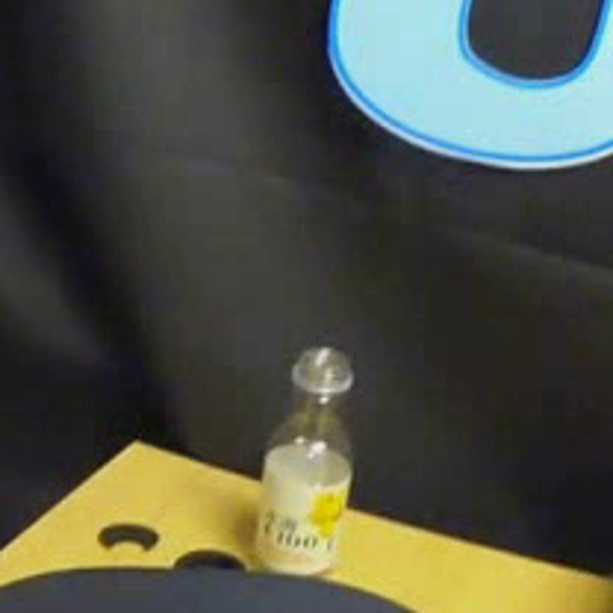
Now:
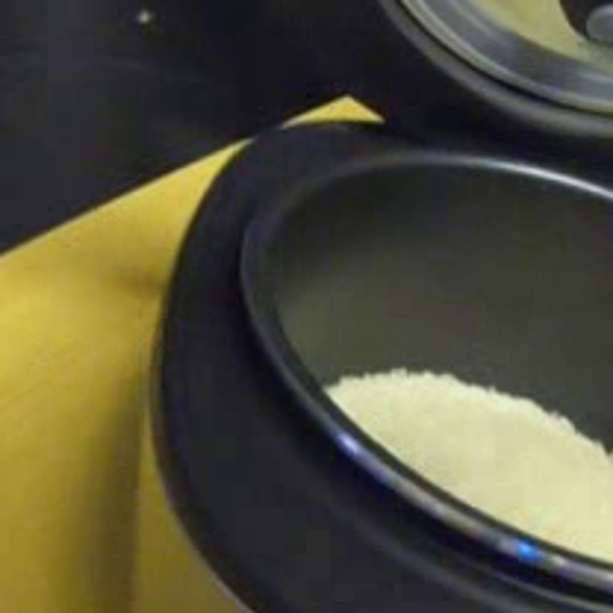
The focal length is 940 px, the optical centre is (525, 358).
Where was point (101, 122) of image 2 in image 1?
out of view
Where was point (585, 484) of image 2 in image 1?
out of view
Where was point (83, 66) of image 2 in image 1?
out of view
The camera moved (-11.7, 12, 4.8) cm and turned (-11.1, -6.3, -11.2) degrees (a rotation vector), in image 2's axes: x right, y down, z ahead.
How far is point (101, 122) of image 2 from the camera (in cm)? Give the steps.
Same point in image 1: out of view, so can't triangulate
Depth ~ 81.8 cm
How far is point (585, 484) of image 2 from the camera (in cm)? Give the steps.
Same point in image 1: out of view, so can't triangulate
Depth ~ 35.4 cm
